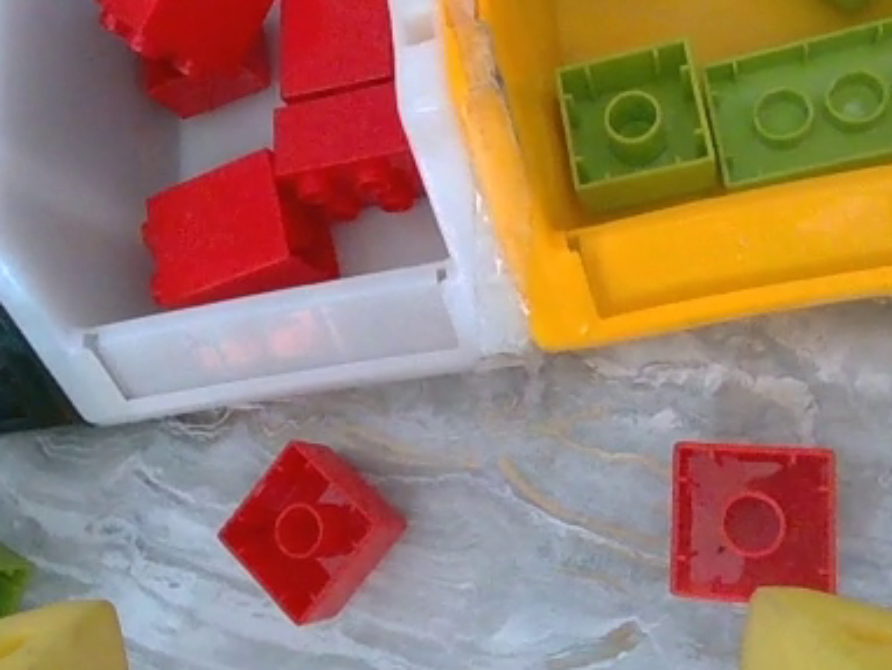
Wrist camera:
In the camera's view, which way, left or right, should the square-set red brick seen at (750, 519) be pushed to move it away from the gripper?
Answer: right
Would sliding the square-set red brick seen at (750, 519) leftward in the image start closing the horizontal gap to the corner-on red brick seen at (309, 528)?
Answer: yes
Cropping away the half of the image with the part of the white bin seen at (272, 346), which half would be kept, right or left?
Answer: right
